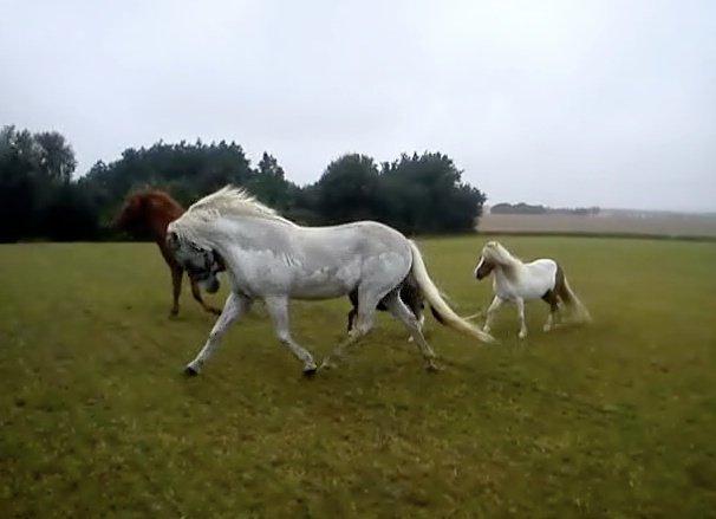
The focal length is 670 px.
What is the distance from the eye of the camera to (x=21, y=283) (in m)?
14.4

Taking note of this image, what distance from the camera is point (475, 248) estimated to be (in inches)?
946

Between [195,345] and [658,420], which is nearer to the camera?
[658,420]

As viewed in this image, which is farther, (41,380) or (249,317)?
(249,317)

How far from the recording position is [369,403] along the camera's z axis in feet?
21.1

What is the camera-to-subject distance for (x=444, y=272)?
1766cm

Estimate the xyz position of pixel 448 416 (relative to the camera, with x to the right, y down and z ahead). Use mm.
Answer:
(828, 1440, 6121)

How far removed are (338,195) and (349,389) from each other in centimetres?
1712

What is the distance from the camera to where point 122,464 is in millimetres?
5043

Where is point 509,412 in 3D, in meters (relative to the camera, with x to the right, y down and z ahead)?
(1.43, 1.43, 6.28)

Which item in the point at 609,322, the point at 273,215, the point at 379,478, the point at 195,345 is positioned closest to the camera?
the point at 379,478

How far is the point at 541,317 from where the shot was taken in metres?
11.3

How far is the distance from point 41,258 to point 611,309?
16.8 m

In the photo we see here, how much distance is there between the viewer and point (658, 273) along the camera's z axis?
720 inches

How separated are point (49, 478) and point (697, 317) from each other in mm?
10232

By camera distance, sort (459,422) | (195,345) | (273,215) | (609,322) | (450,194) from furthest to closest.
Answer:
(450,194)
(609,322)
(195,345)
(273,215)
(459,422)

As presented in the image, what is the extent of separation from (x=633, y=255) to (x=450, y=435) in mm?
19741

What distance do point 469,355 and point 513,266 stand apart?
1804mm

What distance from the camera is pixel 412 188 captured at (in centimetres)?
2405

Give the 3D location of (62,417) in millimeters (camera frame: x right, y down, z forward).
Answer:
(-2617, 1400, 5906)

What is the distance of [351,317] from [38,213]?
29.4 meters

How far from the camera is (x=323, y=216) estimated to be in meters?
23.3
